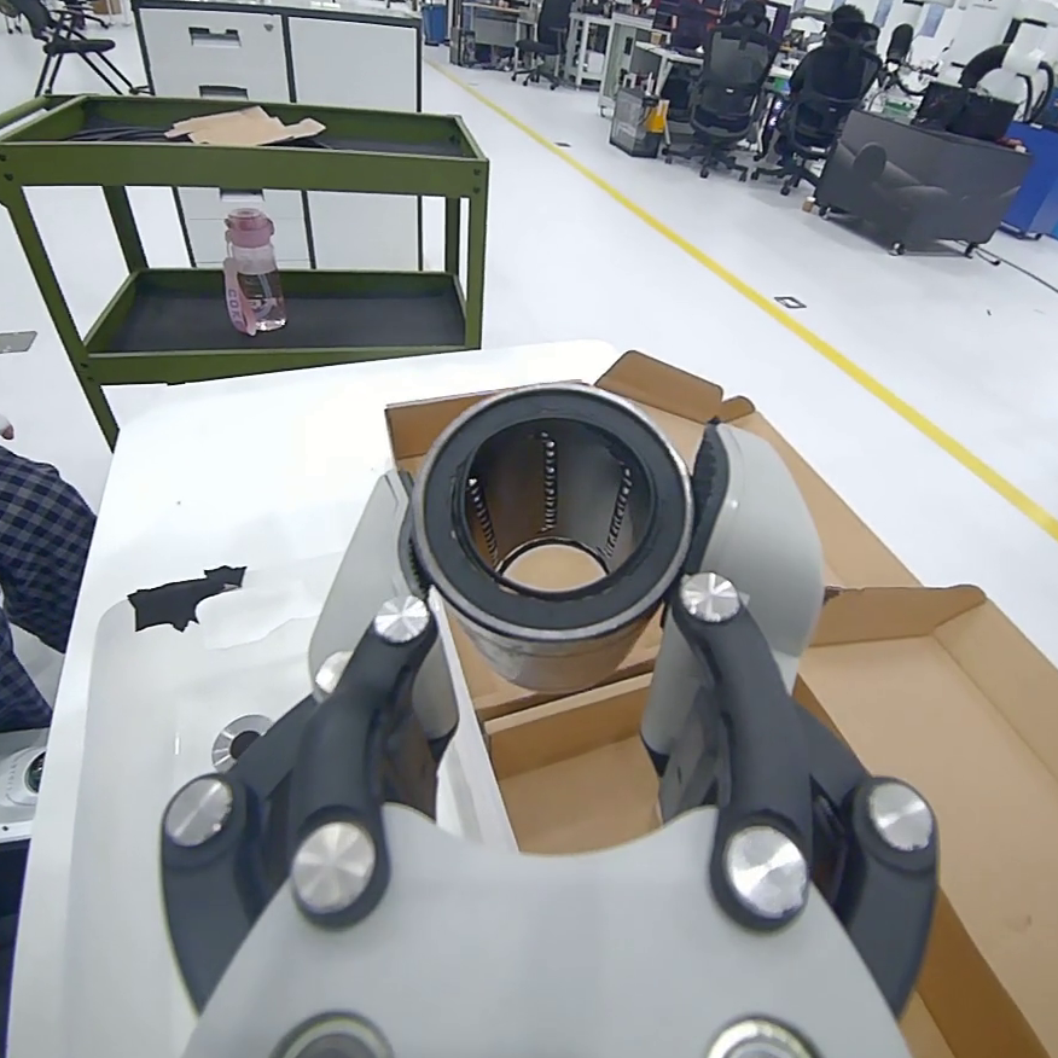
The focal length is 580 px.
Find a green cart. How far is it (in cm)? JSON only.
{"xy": [163, 329], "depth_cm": 105.5}
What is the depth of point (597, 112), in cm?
491.4
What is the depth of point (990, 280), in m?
3.006
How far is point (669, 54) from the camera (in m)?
3.860
